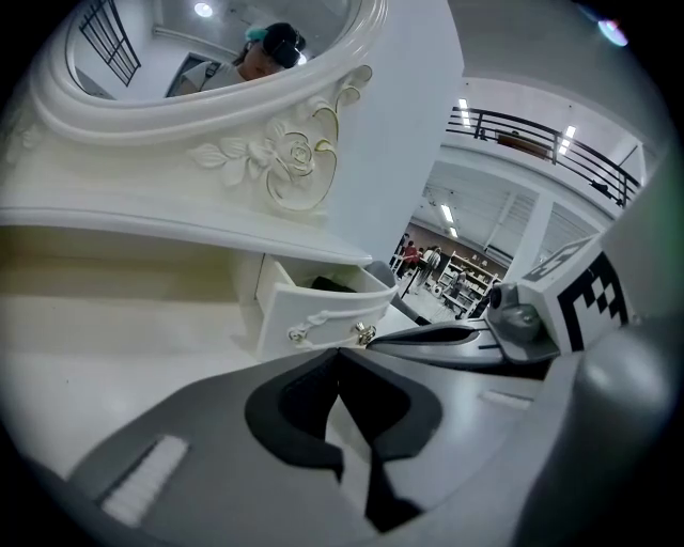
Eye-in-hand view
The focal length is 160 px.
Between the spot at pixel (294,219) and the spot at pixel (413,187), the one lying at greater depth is the spot at pixel (413,187).
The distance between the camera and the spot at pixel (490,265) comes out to 341.1 cm.
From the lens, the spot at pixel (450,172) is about 238.6 cm away.
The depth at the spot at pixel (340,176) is 32.6 cm.
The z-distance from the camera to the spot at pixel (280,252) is 13.4 cm.
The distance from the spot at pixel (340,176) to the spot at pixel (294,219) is 15.4 cm.
